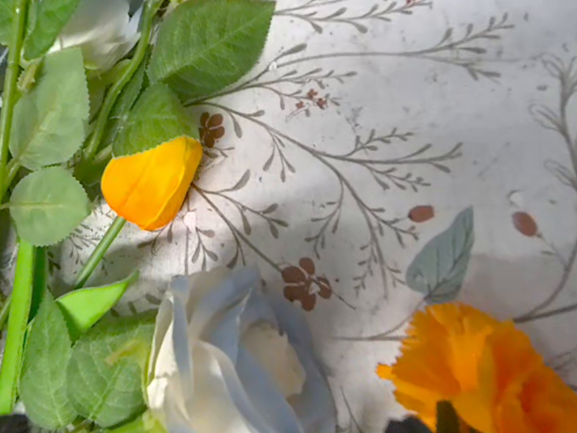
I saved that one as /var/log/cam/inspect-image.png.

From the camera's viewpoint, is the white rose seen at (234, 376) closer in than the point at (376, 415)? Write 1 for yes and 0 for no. 1
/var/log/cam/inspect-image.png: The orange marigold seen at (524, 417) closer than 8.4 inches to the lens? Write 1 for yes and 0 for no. 1
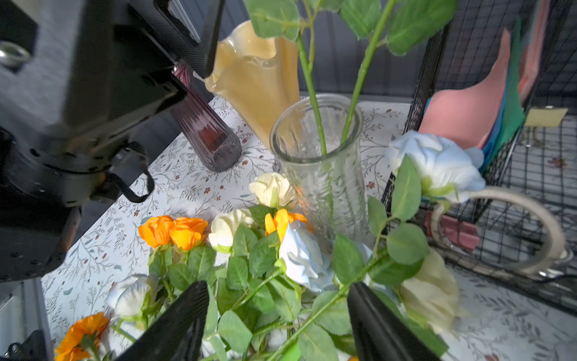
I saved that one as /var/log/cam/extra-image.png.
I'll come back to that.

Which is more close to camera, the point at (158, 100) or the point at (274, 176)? the point at (158, 100)
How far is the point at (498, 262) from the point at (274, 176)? approximately 11.7 inches
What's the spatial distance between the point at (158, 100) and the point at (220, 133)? approximately 12.9 inches
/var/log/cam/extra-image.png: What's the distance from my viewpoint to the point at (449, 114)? approximately 13.1 inches
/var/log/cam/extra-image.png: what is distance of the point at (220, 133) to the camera approximately 17.0 inches
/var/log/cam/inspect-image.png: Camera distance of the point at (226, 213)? approximately 8.6 inches
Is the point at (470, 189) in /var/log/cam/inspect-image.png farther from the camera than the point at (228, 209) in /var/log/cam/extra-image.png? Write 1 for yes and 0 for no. 0
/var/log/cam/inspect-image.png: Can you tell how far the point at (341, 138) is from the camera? approximately 8.0 inches
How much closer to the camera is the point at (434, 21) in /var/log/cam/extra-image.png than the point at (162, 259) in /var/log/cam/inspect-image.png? 4.5 inches
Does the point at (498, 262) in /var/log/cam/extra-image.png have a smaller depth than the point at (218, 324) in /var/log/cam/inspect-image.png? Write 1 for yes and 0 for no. 0
